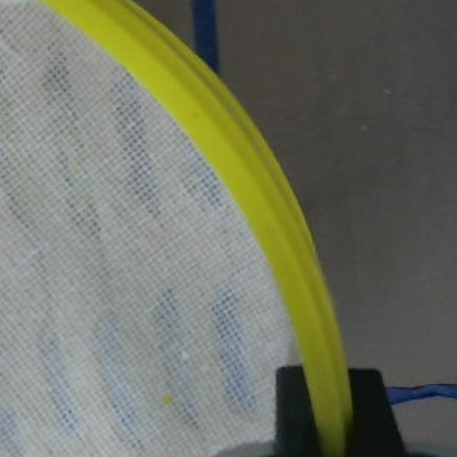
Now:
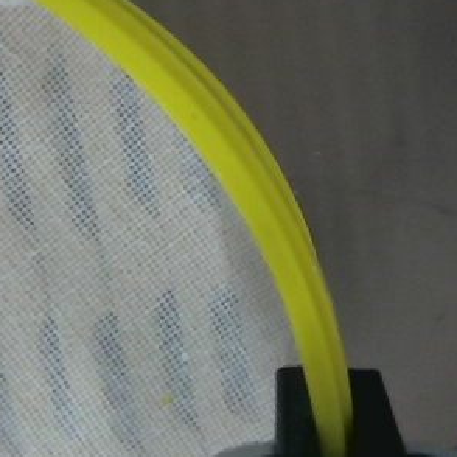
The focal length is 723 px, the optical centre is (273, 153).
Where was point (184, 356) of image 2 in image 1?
moved
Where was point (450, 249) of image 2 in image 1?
out of view
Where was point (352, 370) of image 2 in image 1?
on the gripper
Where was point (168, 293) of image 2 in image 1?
moved
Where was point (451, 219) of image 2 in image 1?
out of view
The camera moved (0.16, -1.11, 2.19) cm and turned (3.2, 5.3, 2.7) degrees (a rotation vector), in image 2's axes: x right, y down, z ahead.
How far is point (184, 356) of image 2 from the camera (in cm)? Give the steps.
In image 1: it moved, so can't triangulate
Depth by eye ≈ 16.4 cm
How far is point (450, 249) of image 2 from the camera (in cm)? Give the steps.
In image 1: out of view, so can't triangulate
Depth by eye ≈ 31.3 cm
